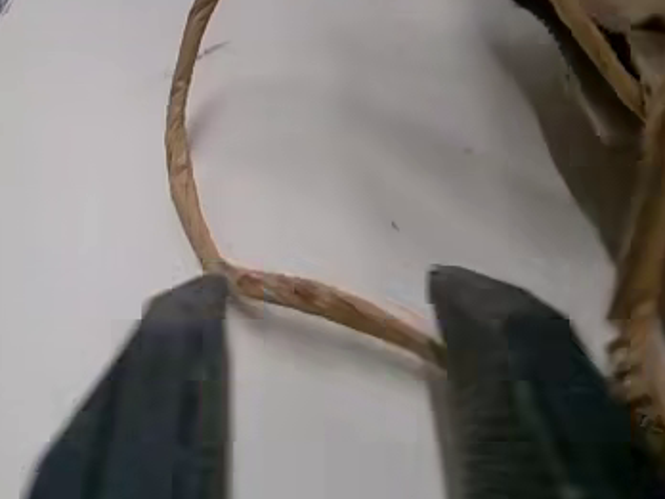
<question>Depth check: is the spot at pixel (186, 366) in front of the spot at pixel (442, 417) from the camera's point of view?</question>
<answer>yep</answer>
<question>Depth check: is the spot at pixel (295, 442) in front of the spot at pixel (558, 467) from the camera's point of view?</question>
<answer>nope</answer>
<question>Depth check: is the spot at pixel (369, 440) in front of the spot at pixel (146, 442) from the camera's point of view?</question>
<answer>nope</answer>
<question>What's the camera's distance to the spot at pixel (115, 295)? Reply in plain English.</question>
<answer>The image puts the spot at pixel (115, 295) at a depth of 4.7 inches.</answer>
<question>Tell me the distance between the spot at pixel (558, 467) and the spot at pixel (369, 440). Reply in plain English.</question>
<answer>Between the spot at pixel (558, 467) and the spot at pixel (369, 440), the distance is 1.9 inches.</answer>
